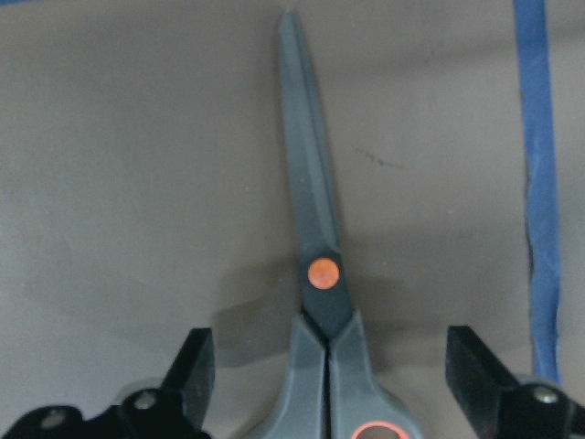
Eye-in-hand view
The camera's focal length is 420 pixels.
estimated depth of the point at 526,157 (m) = 0.146
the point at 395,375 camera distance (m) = 0.159
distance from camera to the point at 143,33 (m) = 0.136
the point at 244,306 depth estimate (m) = 0.152
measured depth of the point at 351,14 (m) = 0.137
